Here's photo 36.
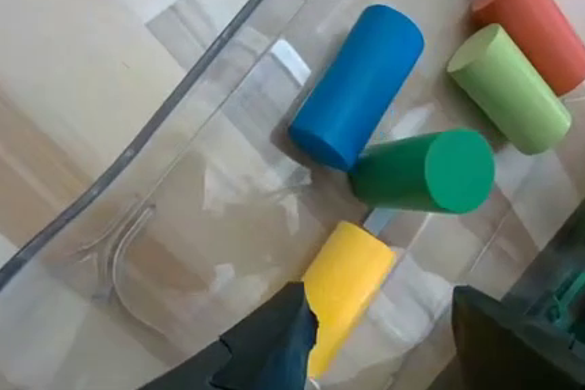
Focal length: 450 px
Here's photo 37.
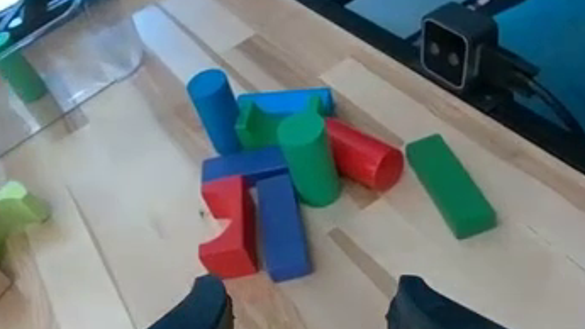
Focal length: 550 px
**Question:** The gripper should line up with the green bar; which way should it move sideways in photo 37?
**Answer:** right

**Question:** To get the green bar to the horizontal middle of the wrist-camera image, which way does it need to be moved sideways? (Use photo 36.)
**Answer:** left

